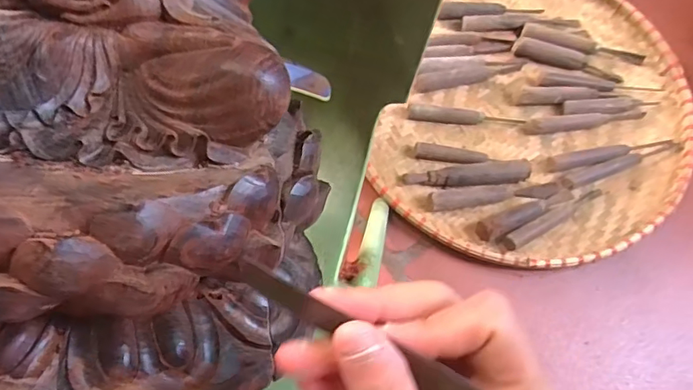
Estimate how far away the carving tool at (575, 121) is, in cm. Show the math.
Edges: (520, 128), (645, 113)
Real span parallel to the image plane ~ 18.4 cm
Apparent span = sqrt((645 - 520)**2 + (128 - 113)**2) = 126 px
Focal length ~ 510 px
Depth = focal length * real span / apparent span = 510 * 18.4 / 126 = 74.5 cm
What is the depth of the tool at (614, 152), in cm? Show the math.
Edges: (541, 166), (673, 140)
Real span parallel to the image plane ~ 19.2 cm
Apparent span = sqrt((673 - 541)**2 + (166 - 140)**2) = 135 px
Depth = focal length * real span / apparent span = 510 * 19.2 / 135 = 72.5 cm
